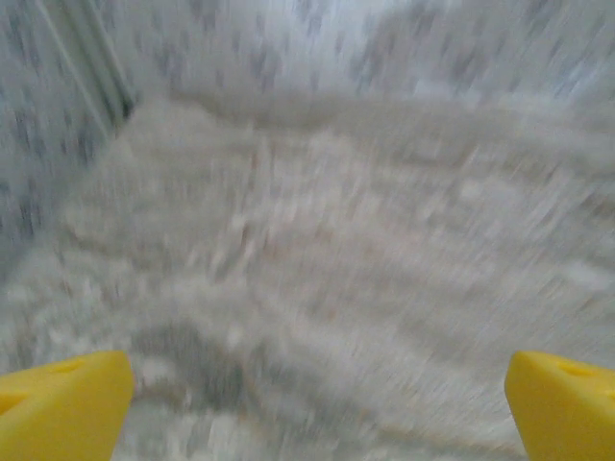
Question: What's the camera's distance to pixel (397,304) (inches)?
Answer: 10.6 inches

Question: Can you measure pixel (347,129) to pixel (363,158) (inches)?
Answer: 2.1 inches

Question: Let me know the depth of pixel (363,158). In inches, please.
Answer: 14.8 inches

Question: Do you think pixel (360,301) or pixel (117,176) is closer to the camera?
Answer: pixel (360,301)

